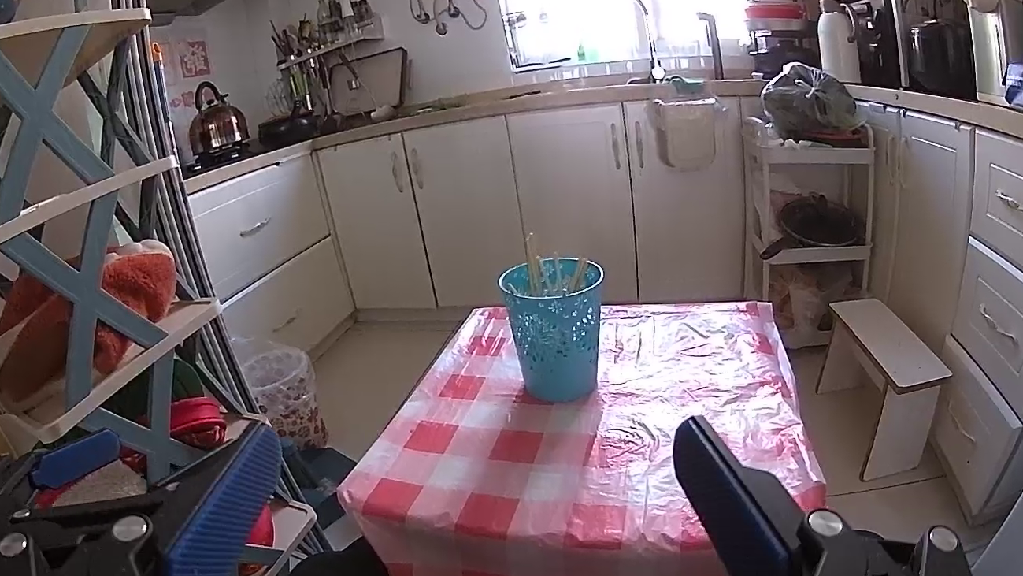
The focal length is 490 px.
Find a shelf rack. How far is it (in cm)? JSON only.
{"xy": [769, 151], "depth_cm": 104.6}
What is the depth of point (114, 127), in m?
0.42
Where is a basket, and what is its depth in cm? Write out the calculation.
Location: (554, 328)
Opposite edges: (513, 334), (599, 331)
Span in pixels = √((599 − 513)² + (334 − 331)²) = 86 px
Real span ≈ 10.7 cm
Depth = focal length × real span ÷ span in pixels = 490 × 10.7 ÷ 86 = 61.0 cm
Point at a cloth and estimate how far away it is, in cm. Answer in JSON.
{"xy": [515, 514], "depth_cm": 44.9}
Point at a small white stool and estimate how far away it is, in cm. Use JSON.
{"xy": [873, 343], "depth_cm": 78.7}
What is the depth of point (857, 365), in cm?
97.6
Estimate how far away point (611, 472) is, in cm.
48.1
